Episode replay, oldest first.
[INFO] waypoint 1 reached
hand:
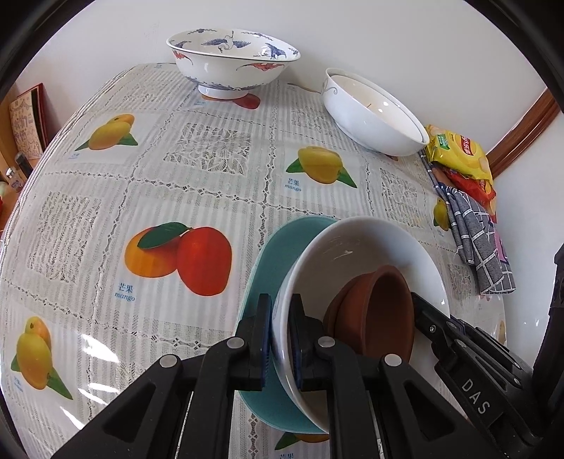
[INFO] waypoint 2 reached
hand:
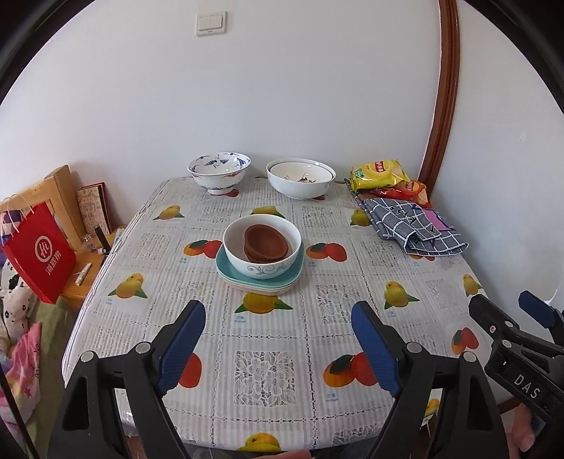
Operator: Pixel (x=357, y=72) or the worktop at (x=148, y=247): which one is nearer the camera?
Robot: the worktop at (x=148, y=247)
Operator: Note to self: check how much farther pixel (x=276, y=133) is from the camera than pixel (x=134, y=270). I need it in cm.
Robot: 25.9 cm
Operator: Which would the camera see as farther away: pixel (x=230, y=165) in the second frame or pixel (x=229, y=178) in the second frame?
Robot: pixel (x=230, y=165) in the second frame
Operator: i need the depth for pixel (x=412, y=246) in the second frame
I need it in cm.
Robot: 42.0 cm
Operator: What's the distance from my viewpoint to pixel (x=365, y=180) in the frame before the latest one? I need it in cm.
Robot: 24.1 cm
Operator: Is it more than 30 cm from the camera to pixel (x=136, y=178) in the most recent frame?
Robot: yes
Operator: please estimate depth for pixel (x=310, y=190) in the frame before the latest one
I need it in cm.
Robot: 20.8 cm
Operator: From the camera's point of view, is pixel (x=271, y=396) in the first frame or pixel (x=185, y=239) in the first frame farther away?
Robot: pixel (x=185, y=239) in the first frame
